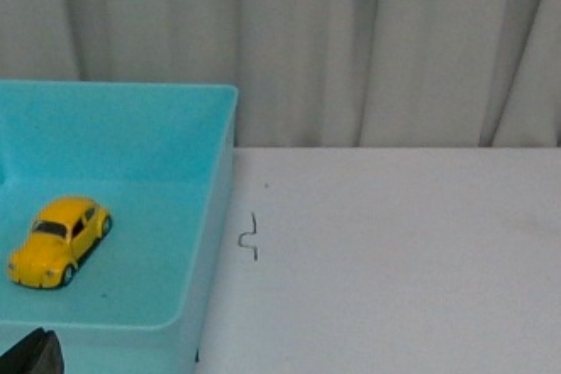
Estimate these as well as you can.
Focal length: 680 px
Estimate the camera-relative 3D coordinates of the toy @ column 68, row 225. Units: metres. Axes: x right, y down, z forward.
[-0.144, 0.025, 0.502]
